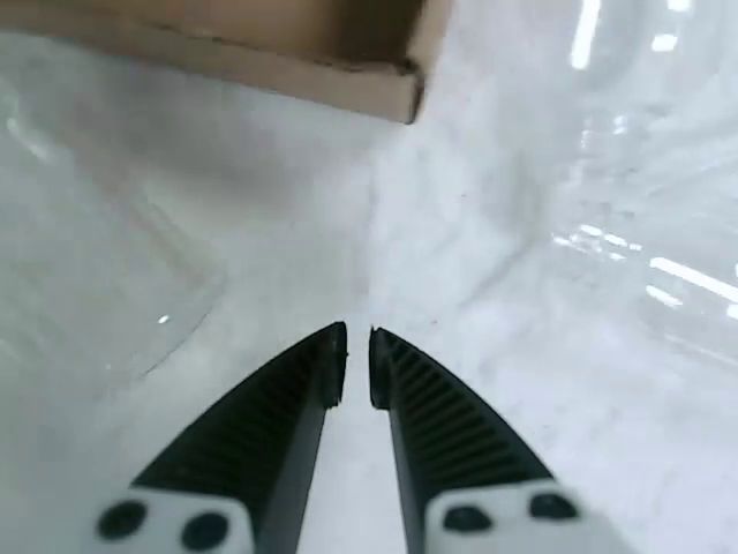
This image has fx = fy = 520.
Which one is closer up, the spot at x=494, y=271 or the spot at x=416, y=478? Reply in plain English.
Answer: Looks like the spot at x=416, y=478.
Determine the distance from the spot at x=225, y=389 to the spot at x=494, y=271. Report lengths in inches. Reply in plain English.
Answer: About 3.5 inches apart.
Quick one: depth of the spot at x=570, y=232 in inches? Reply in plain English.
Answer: 5.8 inches.
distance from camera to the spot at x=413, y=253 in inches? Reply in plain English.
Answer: Somewhere near 5.9 inches.
